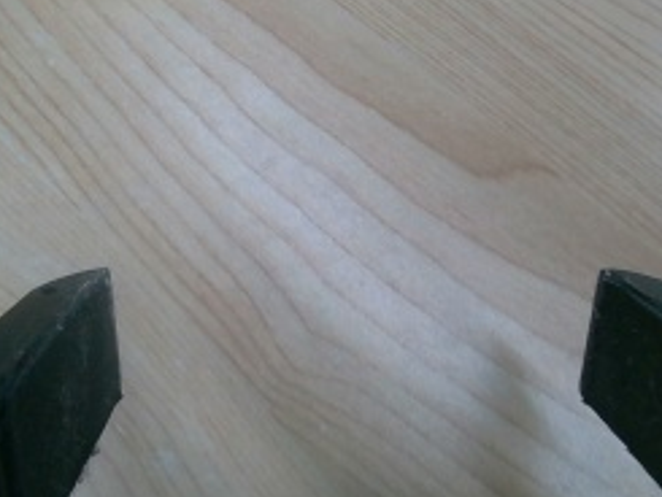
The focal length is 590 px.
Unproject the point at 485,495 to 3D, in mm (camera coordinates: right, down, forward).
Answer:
(31, 50, 118)

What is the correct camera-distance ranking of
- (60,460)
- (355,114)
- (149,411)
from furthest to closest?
1. (355,114)
2. (149,411)
3. (60,460)

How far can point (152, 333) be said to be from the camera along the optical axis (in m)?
0.13

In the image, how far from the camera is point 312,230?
138mm

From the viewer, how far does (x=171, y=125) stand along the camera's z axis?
0.486 feet

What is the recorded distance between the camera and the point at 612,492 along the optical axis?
4.62 inches

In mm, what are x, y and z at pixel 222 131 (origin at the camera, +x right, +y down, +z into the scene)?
(-27, -29, 147)

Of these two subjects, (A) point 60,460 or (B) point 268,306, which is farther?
(B) point 268,306

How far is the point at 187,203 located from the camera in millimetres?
141

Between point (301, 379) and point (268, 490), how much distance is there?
24 millimetres

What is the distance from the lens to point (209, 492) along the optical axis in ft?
0.39

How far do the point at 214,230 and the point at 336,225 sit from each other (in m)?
0.03

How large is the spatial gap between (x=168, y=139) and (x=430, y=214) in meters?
0.07

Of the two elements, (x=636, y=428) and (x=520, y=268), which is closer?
(x=636, y=428)

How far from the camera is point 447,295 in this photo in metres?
0.13

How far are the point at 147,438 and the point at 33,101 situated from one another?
93 mm

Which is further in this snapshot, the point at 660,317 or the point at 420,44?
the point at 420,44

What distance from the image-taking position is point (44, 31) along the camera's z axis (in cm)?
15.9

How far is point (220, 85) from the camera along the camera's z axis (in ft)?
0.50

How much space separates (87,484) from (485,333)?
9.1 cm

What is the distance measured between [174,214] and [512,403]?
0.09 metres

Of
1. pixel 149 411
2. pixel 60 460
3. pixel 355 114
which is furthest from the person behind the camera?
pixel 355 114

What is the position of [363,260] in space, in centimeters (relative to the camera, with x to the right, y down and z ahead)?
(0.7, 0.3, 13.5)
